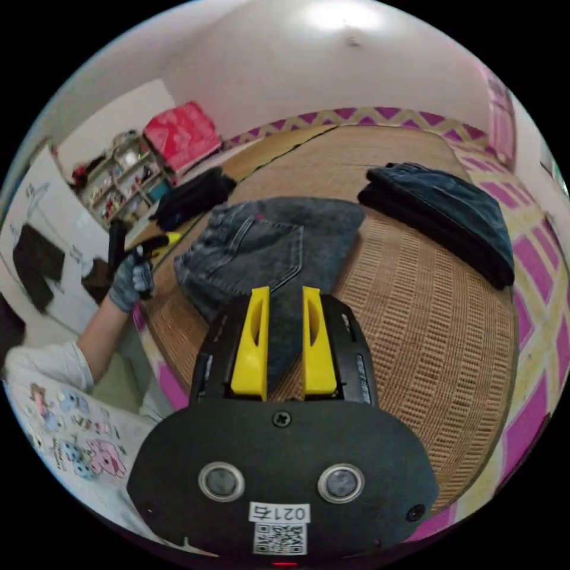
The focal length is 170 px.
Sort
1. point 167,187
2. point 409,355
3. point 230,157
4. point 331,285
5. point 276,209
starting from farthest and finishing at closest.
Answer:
point 167,187, point 230,157, point 276,209, point 331,285, point 409,355

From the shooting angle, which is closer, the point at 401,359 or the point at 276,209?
the point at 401,359

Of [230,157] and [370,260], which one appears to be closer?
[370,260]

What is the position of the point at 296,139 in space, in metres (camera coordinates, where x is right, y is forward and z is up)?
(0.082, 0.973, 1.135)

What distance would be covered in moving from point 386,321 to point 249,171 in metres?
0.932

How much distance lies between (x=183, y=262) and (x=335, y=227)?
0.345 meters

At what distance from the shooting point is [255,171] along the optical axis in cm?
72.5

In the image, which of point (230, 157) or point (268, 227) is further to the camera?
point (230, 157)

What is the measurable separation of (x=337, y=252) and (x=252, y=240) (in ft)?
0.542

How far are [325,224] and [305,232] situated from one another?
38 mm

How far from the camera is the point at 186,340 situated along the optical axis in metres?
0.292

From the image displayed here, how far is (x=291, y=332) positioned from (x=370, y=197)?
0.327 metres

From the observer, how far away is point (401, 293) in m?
0.205

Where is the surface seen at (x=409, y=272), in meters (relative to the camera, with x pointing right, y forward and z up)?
(0.189, 0.214, 0.025)

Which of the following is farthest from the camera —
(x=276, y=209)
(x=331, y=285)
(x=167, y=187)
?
(x=167, y=187)

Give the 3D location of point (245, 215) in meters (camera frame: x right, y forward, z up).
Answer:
(-0.090, 0.347, 0.164)

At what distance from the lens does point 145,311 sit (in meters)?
0.404

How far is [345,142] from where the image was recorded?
0.679 m

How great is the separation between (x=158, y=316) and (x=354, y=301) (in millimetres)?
460

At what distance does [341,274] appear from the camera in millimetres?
256

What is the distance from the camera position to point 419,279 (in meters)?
0.203

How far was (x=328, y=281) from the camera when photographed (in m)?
0.230

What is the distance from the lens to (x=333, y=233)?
0.850 ft
